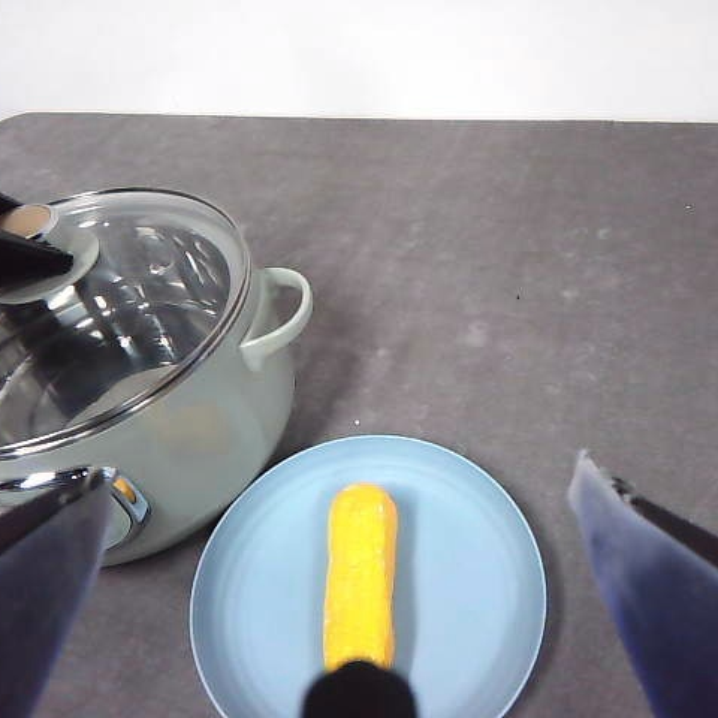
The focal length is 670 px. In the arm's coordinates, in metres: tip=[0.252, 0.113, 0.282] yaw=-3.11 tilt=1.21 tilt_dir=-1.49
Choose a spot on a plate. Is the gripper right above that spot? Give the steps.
Plate: pixel (455, 569)
Spot straight below the gripper: below the image
Offset right in the image ≈ 0.032 m
Offset up in the image ≈ 0.130 m
Image right, in the arm's axes = (cos(yaw), sin(yaw)) = (cos(-3.11), sin(-3.11)) = (-1.000, -0.032)
Image up, in the arm's axes = (-sin(yaw), cos(yaw)) = (0.032, -1.000)
Move = offset right × image right + offset up × image up = 0.032 × (-1.000, -0.032) + 0.130 × (0.032, -1.000) = (-0.028, -0.131) m
Goal = tip + move = (0.252, 0.113) + (-0.028, -0.131) = (0.224, -0.018) m
Distance to move = √((-0.028)² + (-0.131)²) = 0.134 m
Lined up (within 0.02 m)? 0.134 ≥ 0.02, so no
